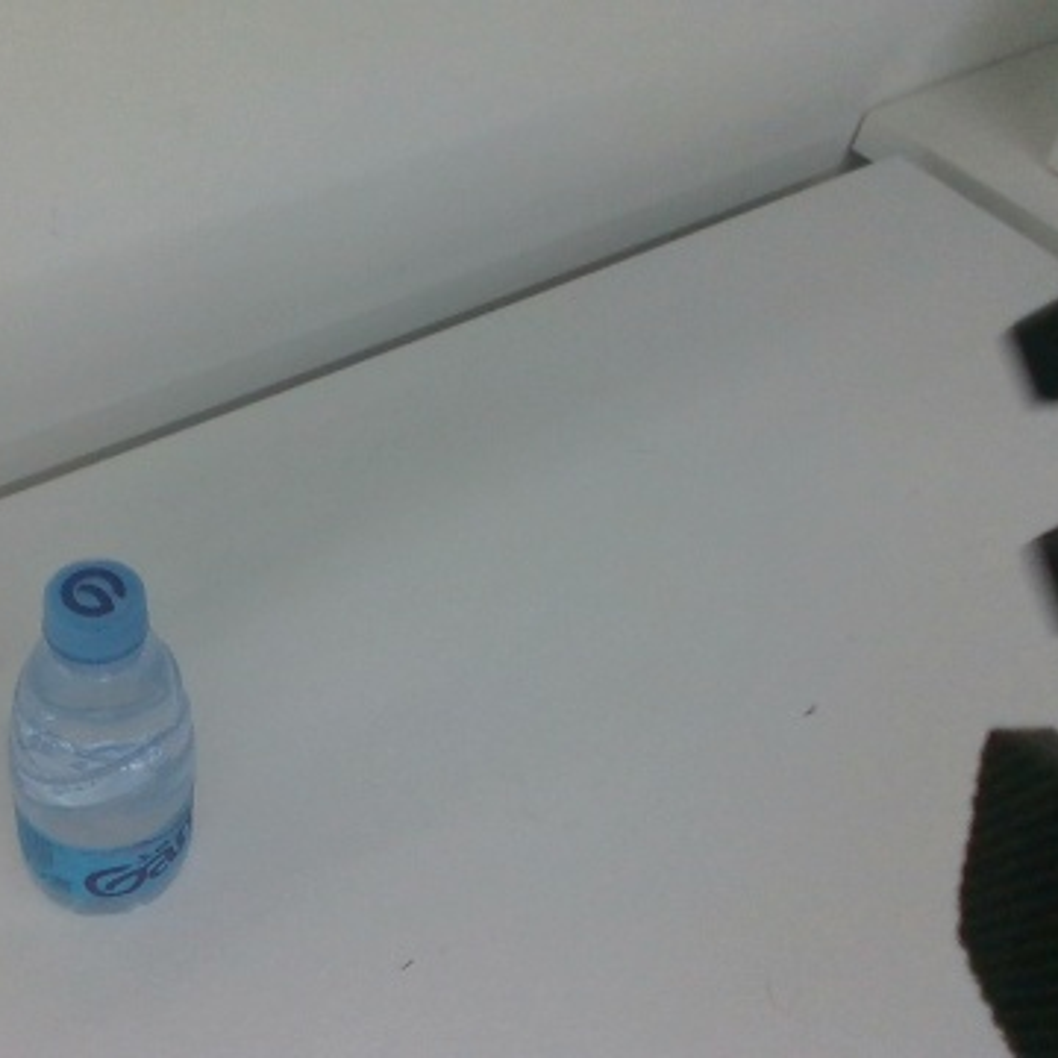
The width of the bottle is 6.1 centimeters.
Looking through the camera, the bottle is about 45.0 centimeters away.
